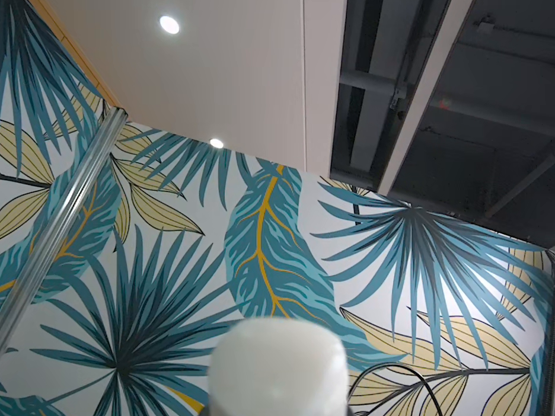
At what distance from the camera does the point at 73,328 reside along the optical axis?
2.663 feet

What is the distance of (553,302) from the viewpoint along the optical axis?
2.534ft

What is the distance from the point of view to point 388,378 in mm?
743

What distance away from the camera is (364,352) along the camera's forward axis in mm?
759

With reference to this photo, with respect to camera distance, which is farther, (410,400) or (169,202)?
(169,202)

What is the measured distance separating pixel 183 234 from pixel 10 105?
1.281 feet

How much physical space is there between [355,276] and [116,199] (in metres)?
0.551

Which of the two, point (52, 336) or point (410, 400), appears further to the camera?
point (52, 336)

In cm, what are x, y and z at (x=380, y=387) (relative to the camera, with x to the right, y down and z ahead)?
(18.8, 30.5, 74.0)

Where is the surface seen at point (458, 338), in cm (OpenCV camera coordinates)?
(34.0, 22.8, 76.1)

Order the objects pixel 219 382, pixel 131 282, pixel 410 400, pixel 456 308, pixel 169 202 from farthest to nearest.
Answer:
pixel 169 202 → pixel 131 282 → pixel 456 308 → pixel 410 400 → pixel 219 382

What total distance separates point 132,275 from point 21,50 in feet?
1.464

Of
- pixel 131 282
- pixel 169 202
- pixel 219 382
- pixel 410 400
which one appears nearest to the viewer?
pixel 219 382

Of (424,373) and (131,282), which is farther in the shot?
(131,282)

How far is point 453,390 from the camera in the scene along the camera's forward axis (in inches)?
28.85

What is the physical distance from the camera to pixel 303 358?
68 mm

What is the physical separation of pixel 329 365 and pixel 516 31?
3404 mm

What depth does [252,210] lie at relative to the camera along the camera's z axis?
865mm

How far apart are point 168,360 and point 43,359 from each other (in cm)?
25.4

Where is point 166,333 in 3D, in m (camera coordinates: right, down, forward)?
(-0.220, 0.231, 0.794)

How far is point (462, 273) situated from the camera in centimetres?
79.8

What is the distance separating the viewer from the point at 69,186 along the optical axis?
89.3cm

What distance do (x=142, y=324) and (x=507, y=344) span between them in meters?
0.701
